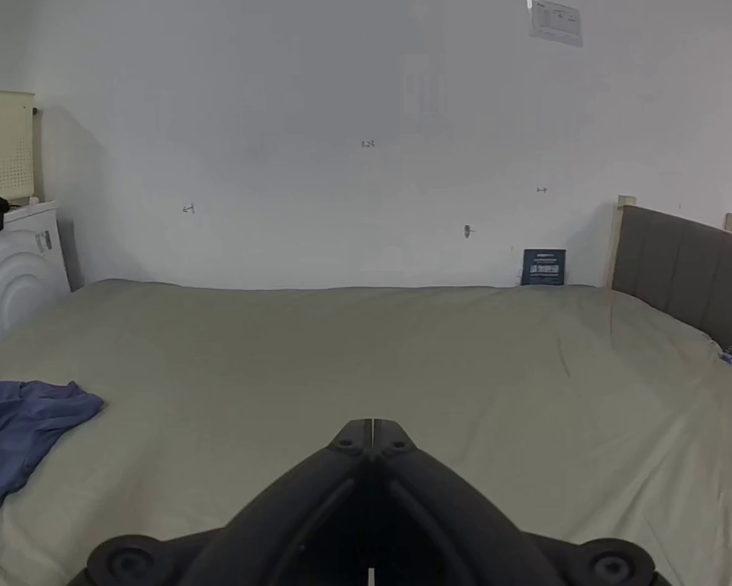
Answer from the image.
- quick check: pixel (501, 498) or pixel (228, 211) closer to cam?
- pixel (501, 498)
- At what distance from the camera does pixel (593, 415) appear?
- 497mm
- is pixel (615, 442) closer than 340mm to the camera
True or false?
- false
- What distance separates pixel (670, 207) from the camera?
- 1082mm
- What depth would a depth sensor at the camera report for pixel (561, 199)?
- 1095mm
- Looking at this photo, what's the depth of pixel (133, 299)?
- 987mm
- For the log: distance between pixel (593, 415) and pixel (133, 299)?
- 1261mm
